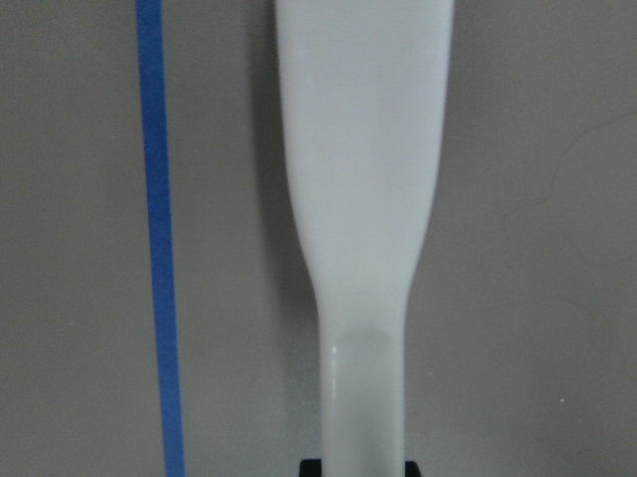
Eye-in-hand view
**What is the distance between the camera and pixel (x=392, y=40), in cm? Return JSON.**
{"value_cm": 14.7}

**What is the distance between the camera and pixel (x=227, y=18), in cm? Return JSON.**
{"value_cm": 18.0}

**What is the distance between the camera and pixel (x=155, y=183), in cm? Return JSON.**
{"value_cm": 19.7}

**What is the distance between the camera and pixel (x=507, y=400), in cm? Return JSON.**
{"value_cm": 23.7}

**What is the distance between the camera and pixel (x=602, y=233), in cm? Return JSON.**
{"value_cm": 21.3}

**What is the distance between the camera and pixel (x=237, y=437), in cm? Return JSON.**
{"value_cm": 23.5}

